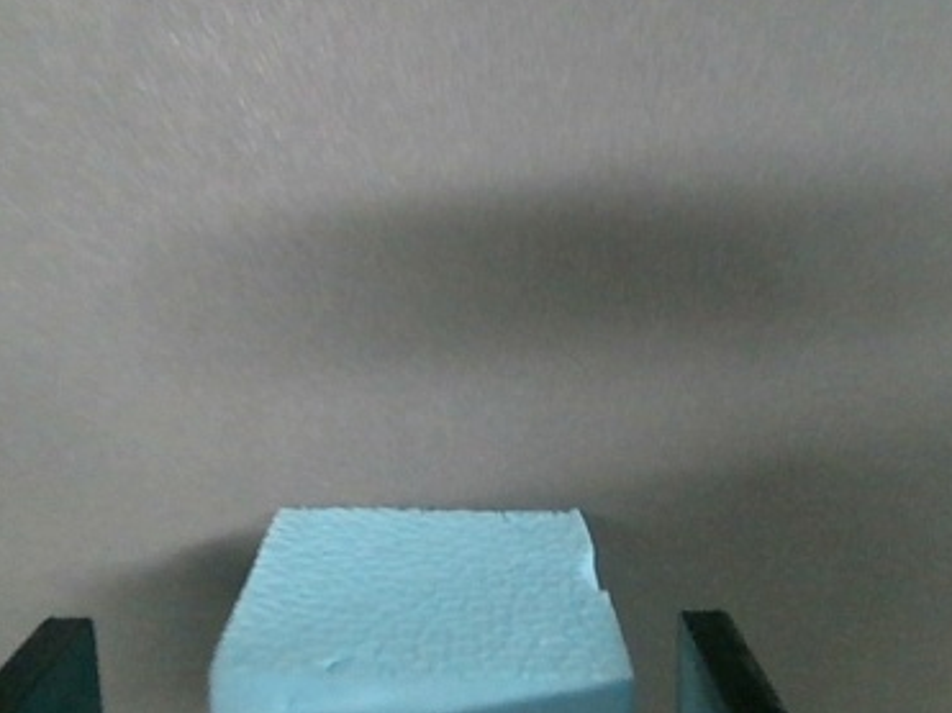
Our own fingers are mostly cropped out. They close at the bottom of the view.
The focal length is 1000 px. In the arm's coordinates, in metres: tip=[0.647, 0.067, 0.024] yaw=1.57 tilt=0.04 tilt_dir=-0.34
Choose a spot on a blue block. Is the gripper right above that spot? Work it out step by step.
Blue block: pixel (422, 665)
Where the gripper would land: (392, 679)
Error right in the picture: about 0.006 m
Error up in the picture: about 0.016 m
Picture right, in the arm's axes = (cos(yaw), sin(yaw)) = (cos(1.57), sin(1.57)) = (0.001, 1.000)
Picture up, in the arm's axes = (-sin(yaw), cos(yaw)) = (-1.000, 0.001)
Move = error right * picture right + error up * picture up = 0.006 * (0.001, 1.000) + 0.016 * (-1.000, 0.001) = (-0.016, 0.006) m
New position = tip + move = (0.647, 0.067) + (-0.016, 0.006) = (0.631, 0.073) m
Distance to move = sqrt((-0.016)^2 + 0.006^2) = 0.017 m
Lined up (within 0.02 m)? 0.017 < 0.02, so yes
